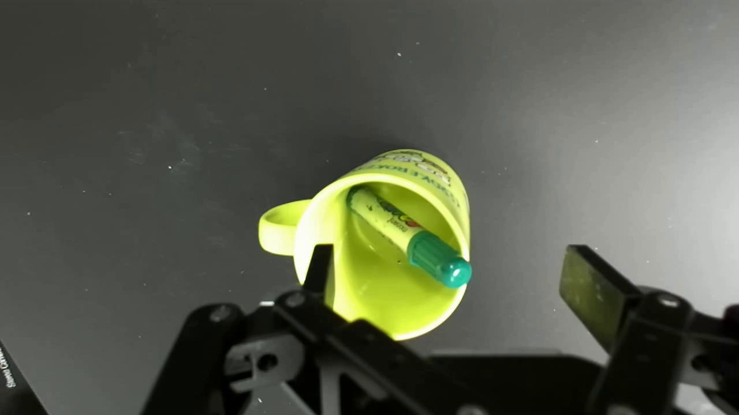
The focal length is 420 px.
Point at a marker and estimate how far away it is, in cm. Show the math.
Position in the image: (432, 255)
Edge pixels: (400, 248), (417, 223)
Size in pixels = √((417 - 400)² + (248 - 223)²) = 30 px
Physical size ≈ 1.5 cm
Depth = focal length × physical size / size in pixels = 420 × 1.5 / 30 = 21.0 cm
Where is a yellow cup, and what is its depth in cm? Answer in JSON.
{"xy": [388, 294], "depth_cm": 25.2}
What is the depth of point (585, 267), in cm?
14.3
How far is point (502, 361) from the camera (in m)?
0.095
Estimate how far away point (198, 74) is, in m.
0.304
